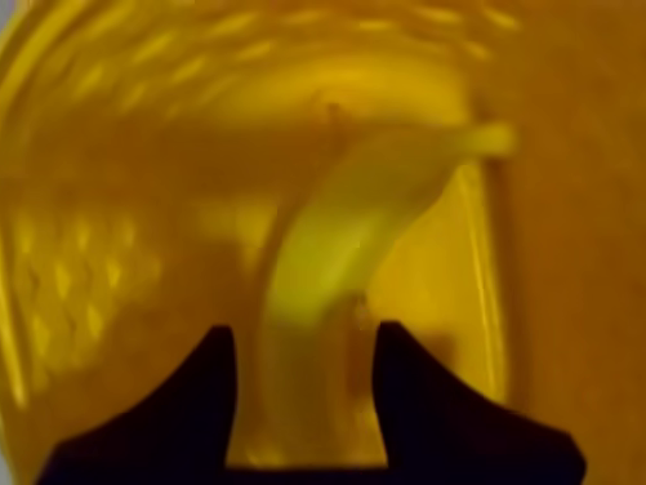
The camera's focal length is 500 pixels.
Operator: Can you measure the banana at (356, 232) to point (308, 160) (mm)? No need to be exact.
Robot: 33
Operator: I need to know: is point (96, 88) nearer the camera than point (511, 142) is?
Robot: yep
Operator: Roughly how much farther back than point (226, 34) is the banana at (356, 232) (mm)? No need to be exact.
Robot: 28
